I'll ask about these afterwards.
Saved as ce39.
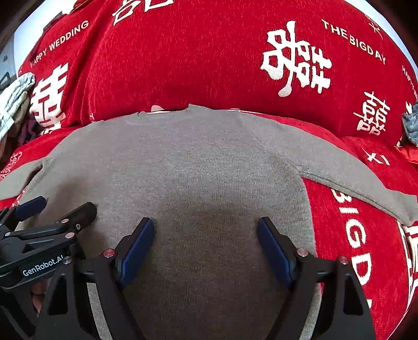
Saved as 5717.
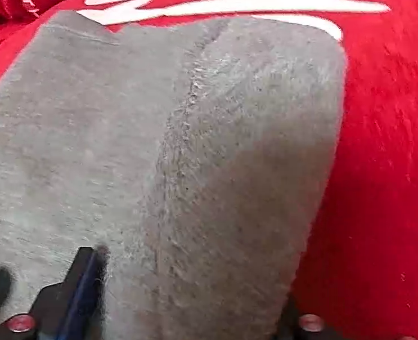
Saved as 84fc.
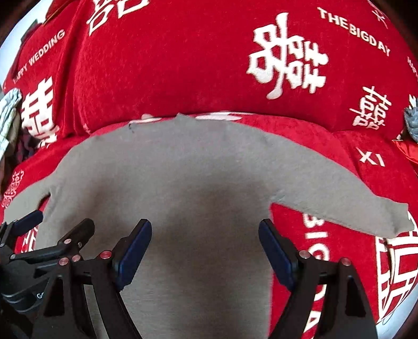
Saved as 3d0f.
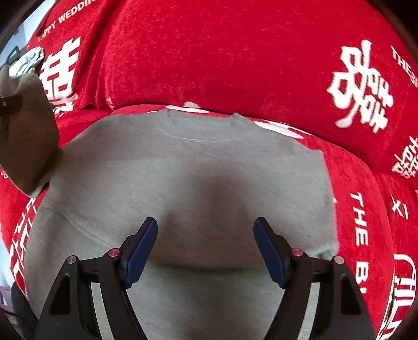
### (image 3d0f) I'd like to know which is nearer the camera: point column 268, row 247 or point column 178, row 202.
Point column 268, row 247.

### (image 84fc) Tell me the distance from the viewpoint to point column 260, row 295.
0.122 meters.

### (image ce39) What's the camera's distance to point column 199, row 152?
0.193 meters.

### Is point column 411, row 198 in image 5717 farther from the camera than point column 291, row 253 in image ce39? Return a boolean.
True

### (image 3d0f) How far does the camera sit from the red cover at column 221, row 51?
0.200 meters.

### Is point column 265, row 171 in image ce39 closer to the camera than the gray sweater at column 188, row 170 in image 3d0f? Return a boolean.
True

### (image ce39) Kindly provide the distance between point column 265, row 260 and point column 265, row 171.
0.094 meters.

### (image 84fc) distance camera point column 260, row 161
0.240 meters.

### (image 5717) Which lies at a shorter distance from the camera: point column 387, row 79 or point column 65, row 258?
Point column 65, row 258.

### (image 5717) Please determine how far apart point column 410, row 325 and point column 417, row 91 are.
0.116 meters.

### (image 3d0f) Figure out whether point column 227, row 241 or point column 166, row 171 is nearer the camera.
Point column 227, row 241.

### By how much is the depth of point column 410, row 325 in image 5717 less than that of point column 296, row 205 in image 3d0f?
0.057 meters.

